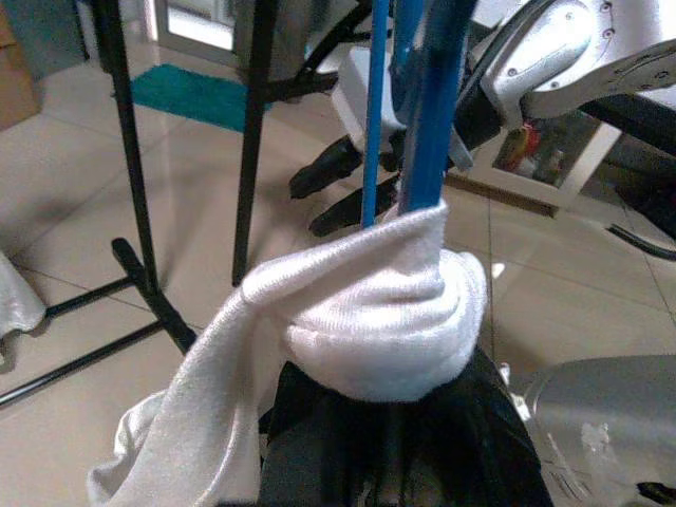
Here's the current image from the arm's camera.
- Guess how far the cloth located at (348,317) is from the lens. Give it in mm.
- It's roughly 59 mm from the lens.
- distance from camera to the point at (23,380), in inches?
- 30.1 in.
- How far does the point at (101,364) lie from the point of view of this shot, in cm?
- The depth is 79.9 cm.
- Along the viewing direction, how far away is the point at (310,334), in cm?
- It's roughly 6.1 cm from the lens.
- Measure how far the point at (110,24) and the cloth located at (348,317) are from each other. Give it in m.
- approx 0.652 m
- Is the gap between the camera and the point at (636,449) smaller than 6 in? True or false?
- False.
